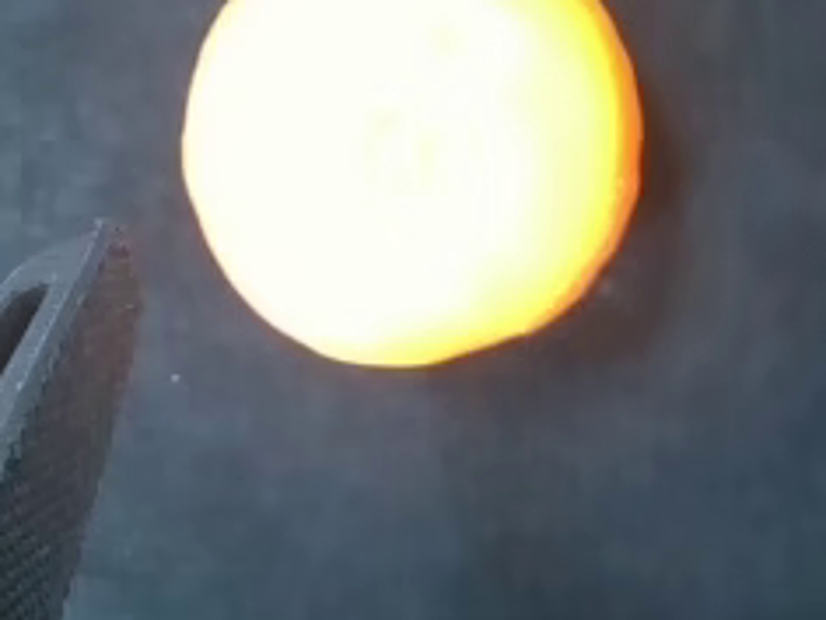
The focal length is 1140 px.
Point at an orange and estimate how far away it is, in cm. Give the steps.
Pixel: (411, 134)
Opposite edges: (183, 138), (638, 138)
Apparent span = 638 - 183 = 455 px
Actual span ≈ 7.0 cm
Depth = focal length · actual span / apparent span = 1140 · 7.0 / 455 = 17.5 cm
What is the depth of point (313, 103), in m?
0.166
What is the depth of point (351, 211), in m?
0.169
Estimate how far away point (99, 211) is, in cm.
22.3
